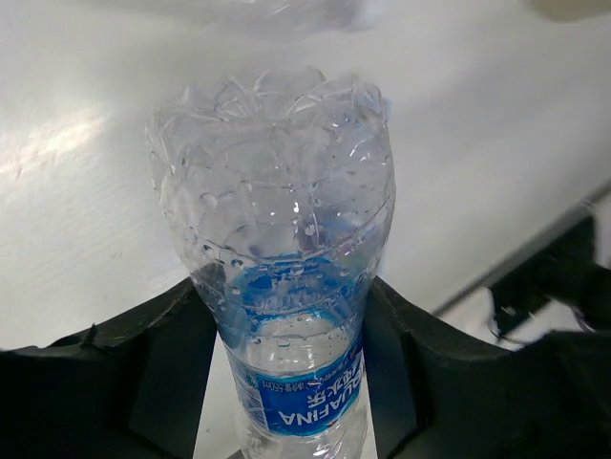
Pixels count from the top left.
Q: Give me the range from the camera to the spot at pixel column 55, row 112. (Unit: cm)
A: 23.3 cm.
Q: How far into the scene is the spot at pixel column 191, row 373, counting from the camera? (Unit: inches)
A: About 4.3 in from the camera.
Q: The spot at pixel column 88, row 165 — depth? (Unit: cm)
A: It's 24.9 cm away.
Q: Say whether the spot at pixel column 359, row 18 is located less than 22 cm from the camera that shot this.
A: no
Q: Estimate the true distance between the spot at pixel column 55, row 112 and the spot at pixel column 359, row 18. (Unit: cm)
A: Roughly 23.2 cm.
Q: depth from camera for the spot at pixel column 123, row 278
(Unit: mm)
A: That's 280 mm.
